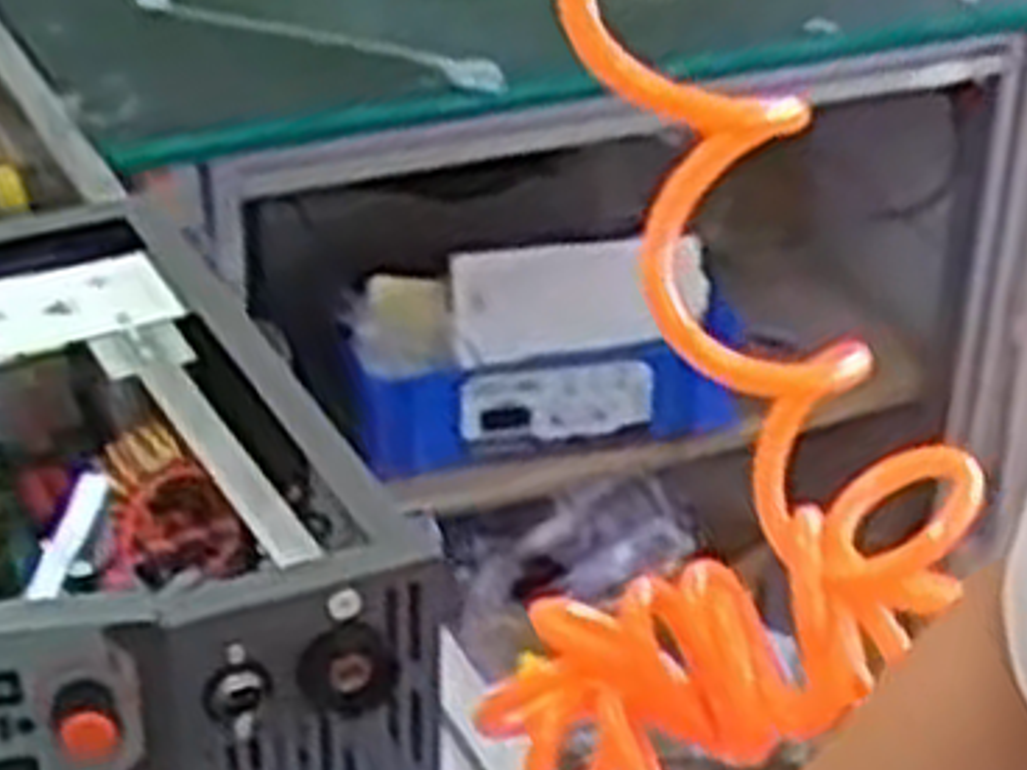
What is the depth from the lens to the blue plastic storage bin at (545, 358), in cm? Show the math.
Edges: (356, 381), (744, 323)
Actual size across the line of sight ≈ 29.9 cm
Size in the image = √((744 - 356)² + (381 - 323)²) = 392 px
Focal length ≈ 2140 px
Depth = focal length × actual size / size in the image = 2140 × 29.9 / 392 = 163.2 cm
